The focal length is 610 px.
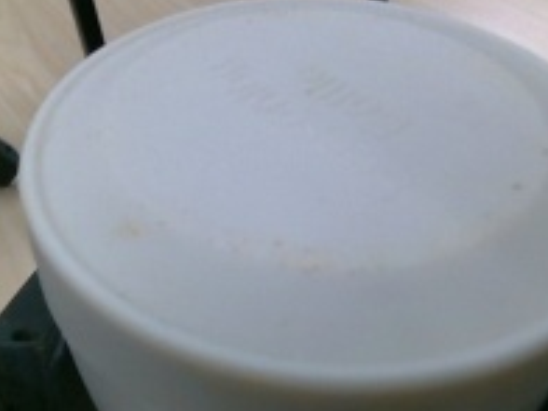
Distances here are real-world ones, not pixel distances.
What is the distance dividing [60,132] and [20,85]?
32.5 centimetres

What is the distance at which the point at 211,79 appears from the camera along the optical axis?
74mm

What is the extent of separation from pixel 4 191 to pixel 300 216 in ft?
0.88

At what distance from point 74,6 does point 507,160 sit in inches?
8.93

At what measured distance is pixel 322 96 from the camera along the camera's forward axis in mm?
73

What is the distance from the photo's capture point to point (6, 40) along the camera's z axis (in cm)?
39.5

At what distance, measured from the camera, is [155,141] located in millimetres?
66

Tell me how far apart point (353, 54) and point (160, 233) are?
0.122 ft

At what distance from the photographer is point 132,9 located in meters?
0.41

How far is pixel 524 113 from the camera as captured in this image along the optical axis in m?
0.07

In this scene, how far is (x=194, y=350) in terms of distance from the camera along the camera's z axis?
49 mm

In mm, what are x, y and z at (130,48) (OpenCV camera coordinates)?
(-18, -20, 77)

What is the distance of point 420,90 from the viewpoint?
7.4cm

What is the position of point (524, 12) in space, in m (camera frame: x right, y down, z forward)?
(0.157, -0.121, 0.402)

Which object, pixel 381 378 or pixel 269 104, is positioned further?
pixel 269 104

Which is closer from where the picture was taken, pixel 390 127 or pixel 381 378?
pixel 381 378

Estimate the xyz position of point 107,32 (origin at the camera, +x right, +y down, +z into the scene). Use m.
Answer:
(-0.109, -0.113, 0.395)

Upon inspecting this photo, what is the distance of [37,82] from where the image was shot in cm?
35.8

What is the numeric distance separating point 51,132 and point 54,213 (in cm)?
1.2
